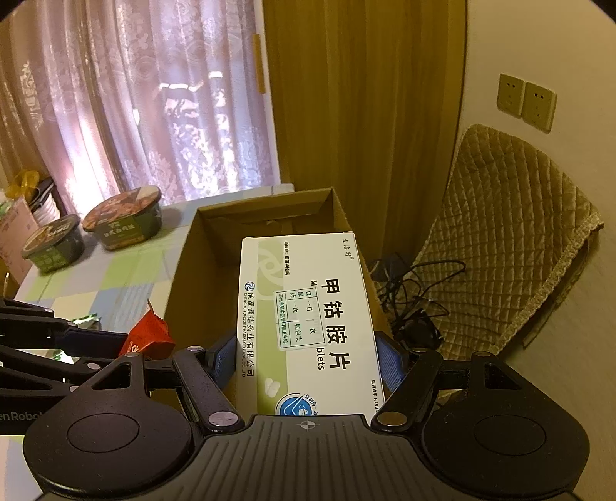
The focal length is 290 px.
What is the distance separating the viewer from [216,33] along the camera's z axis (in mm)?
963

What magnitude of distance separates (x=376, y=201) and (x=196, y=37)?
1156mm

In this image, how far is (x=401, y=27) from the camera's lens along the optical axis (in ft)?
1.517

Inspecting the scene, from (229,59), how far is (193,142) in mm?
489

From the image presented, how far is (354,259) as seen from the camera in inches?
5.93

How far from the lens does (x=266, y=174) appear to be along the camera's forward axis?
60.63 inches

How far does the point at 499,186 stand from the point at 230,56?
1267mm

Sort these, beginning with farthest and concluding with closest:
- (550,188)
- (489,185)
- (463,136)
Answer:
(463,136)
(489,185)
(550,188)

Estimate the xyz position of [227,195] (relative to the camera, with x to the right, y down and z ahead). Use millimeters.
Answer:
(-202, -176, 686)

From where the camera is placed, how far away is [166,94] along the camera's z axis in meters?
1.137

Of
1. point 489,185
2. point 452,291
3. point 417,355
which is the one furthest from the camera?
point 452,291

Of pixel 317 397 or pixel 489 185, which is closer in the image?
pixel 317 397

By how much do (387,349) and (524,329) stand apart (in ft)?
2.065

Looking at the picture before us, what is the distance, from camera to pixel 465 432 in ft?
0.156

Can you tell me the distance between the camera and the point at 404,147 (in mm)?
689

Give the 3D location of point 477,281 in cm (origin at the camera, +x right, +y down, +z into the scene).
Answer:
(39.9, 3.6, 59.6)

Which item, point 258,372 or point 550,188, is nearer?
point 258,372

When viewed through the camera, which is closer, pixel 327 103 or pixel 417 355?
pixel 417 355

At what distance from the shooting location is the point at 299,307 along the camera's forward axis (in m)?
0.135

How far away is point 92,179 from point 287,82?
1.406 meters

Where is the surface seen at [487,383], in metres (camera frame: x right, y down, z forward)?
(0.056, 0.037, 0.072)

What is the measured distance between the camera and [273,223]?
17.33 inches

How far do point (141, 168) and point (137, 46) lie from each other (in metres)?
0.697
